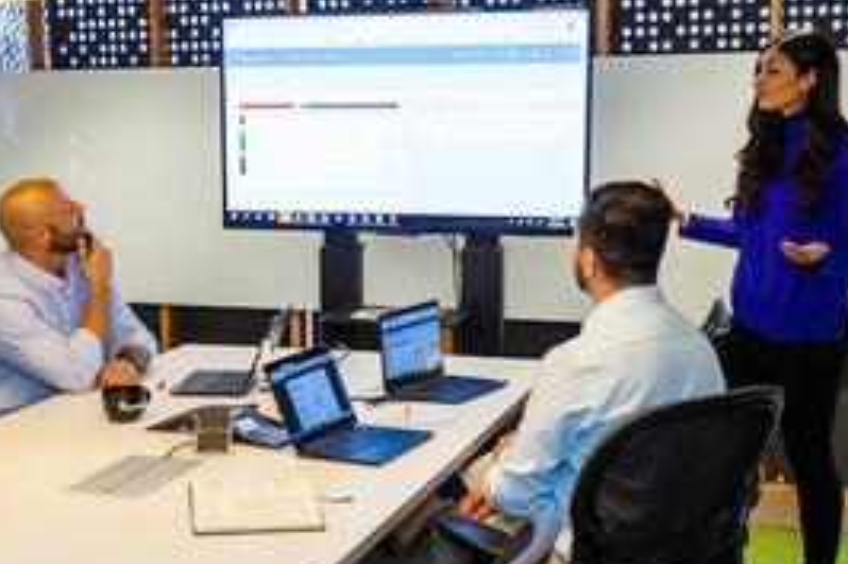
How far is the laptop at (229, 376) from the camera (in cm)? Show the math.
Endpoints: (170, 392), (292, 310)
Actual size ≈ 40.2 cm
Apparent size = √((292 - 170)² + (392 - 310)²) = 147 px
Focal length ≈ 1160 px
Depth = focal length · actual size / apparent size = 1160 · 40.2 / 147 = 317.2 cm
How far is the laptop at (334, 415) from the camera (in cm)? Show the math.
Endpoints: (269, 363), (390, 462)
Actual size ≈ 35.5 cm
Apparent size = √((390 - 269)² + (462 - 363)²) = 156 px
Depth = focal length · actual size / apparent size = 1160 · 35.5 / 156 = 264.0 cm
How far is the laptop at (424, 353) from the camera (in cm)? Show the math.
Endpoints: (382, 384), (504, 384)
Actual size ≈ 32.5 cm
Apparent size = 504 - 382 = 122 px
Depth = focal length · actual size / apparent size = 1160 · 32.5 / 122 = 309.0 cm
